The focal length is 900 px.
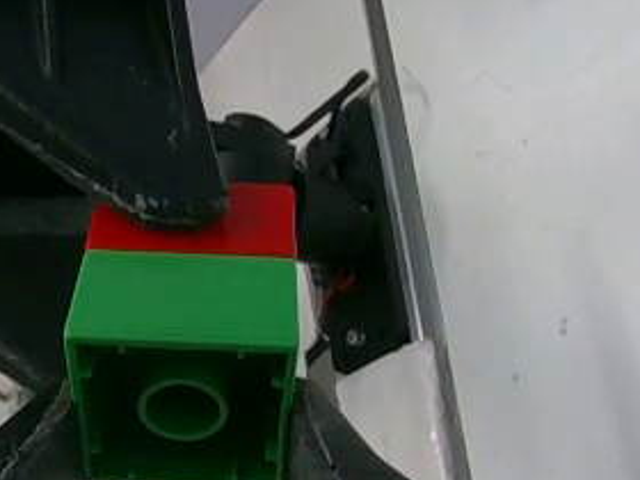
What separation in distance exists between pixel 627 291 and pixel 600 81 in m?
0.12

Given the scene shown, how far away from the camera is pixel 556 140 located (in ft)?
1.72

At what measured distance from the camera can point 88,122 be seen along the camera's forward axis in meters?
0.14

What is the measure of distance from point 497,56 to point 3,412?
2.06m

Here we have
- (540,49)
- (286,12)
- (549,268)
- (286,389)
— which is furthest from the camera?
(286,12)

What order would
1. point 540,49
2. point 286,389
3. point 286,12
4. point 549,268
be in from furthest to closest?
point 286,12 → point 540,49 → point 549,268 → point 286,389

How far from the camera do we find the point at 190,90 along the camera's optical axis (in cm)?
15.3

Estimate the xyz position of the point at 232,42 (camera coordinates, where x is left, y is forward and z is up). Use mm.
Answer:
(88, 888, 194)

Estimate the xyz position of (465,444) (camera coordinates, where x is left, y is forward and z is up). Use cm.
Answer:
(-8.3, 52.6, -11.9)

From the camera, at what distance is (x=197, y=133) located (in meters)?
0.15

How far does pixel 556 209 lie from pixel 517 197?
0.104 ft

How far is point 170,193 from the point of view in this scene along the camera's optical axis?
13.4 centimetres

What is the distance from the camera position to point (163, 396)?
13.4cm

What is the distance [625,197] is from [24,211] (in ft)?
1.16

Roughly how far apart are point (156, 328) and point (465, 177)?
47.4 centimetres

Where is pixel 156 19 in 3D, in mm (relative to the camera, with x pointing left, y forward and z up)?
(31, 166, 41)

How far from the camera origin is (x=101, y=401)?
0.13 meters

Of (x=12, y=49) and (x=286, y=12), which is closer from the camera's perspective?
(x=12, y=49)

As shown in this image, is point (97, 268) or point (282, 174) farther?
point (282, 174)

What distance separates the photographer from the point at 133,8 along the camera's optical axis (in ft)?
0.56

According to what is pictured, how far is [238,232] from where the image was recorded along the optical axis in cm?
13.9

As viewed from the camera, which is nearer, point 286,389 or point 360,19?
point 286,389

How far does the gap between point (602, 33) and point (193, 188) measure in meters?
0.43
